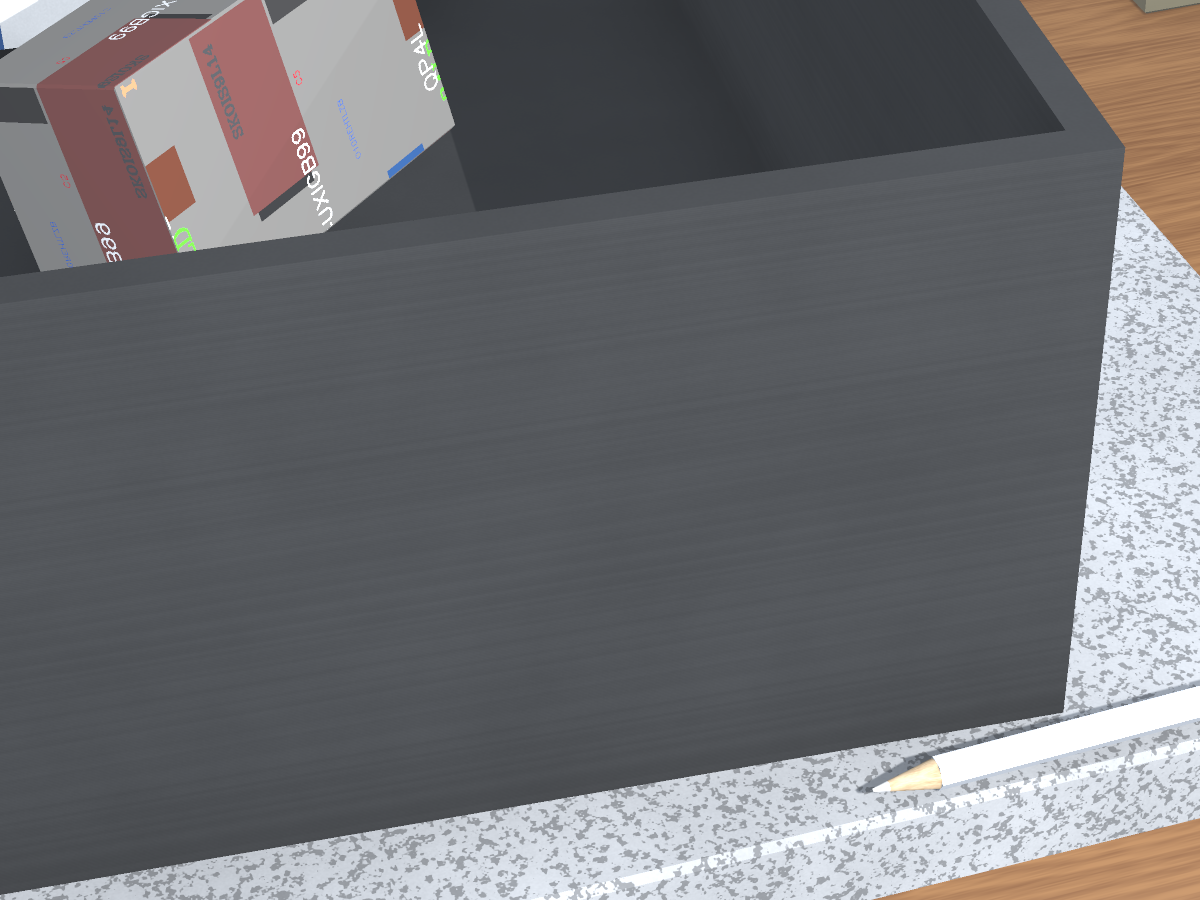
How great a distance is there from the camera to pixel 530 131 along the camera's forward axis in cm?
89.8

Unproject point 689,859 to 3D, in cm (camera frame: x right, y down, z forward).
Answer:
(2.2, 10.0, 62.9)

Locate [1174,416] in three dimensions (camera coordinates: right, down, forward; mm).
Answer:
(171, -10, 763)

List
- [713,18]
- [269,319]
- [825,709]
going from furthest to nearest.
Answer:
[713,18] > [825,709] > [269,319]

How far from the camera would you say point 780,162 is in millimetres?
843

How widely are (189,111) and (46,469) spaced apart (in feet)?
0.635

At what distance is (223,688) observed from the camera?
60.1 centimetres

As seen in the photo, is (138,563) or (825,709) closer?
(138,563)

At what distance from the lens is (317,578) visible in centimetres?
58.7

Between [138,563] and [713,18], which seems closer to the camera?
[138,563]

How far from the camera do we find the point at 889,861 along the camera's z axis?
647 millimetres

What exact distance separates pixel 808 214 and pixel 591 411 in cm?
6.6

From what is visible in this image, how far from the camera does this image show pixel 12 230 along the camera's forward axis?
0.858 meters

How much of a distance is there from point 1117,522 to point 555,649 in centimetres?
19.3

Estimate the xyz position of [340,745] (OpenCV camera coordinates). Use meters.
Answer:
(-0.063, 0.071, 0.620)

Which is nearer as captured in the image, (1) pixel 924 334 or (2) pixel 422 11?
(1) pixel 924 334

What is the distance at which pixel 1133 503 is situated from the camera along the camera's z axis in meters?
0.731

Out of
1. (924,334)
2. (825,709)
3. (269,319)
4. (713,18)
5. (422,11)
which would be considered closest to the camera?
(269,319)

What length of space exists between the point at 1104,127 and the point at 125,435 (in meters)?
0.225

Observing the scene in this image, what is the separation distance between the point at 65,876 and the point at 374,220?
297mm

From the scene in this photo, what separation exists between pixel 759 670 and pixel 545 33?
1.270 feet

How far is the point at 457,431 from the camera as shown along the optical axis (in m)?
0.570

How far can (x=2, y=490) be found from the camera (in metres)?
0.554
